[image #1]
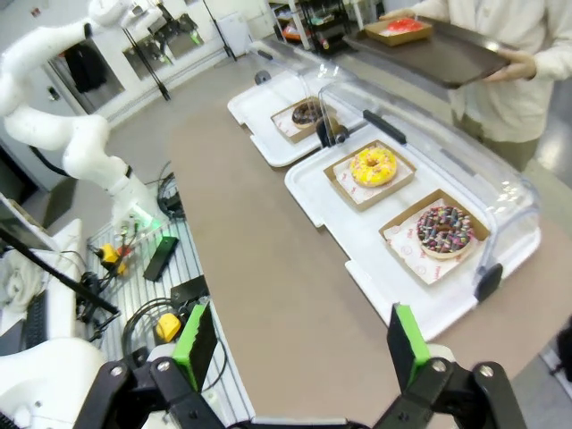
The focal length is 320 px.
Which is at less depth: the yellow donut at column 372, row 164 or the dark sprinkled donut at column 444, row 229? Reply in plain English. Between the yellow donut at column 372, row 164 and the dark sprinkled donut at column 444, row 229, the one more in the foreground is the dark sprinkled donut.
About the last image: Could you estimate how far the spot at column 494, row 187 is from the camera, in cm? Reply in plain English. Relative to the camera, the spot at column 494, row 187 sits at a depth of 33.0 centimetres.
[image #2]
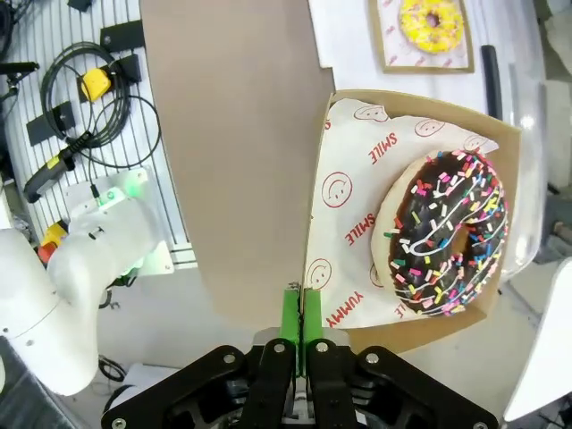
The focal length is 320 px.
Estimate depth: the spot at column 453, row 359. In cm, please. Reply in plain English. The spot at column 453, row 359 appears at a camera distance of 164.9 centimetres.
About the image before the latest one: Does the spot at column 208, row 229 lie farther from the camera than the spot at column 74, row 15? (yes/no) no
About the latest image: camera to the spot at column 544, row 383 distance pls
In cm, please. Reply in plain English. The spot at column 544, row 383 has a depth from the camera of 69.7 centimetres.
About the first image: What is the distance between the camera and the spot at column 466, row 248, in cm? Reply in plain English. The spot at column 466, row 248 appears at a camera distance of 44.8 centimetres.
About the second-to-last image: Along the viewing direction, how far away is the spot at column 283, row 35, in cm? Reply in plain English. The distance between the lens and the spot at column 283, row 35 is 337.8 centimetres.
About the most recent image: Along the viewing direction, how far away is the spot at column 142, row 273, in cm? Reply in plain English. The distance from the camera to the spot at column 142, row 273 is 67.5 centimetres.
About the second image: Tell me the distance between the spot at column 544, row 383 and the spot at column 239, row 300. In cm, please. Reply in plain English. A straight line from the spot at column 544, row 383 to the spot at column 239, row 300 would be 99.3 centimetres long.
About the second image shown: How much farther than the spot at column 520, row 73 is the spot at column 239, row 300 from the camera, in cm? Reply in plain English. The camera's distance to the spot at column 239, row 300 is greater than its distance to the spot at column 520, row 73 by 17.6 centimetres.
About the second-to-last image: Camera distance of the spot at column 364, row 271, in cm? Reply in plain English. Looking through the camera, the spot at column 364, row 271 is about 51.7 centimetres away.
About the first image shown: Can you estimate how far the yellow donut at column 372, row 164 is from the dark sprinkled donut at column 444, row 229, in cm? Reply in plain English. Straight-line distance, the dark sprinkled donut at column 444, row 229 to the yellow donut at column 372, row 164: 21.4 centimetres.
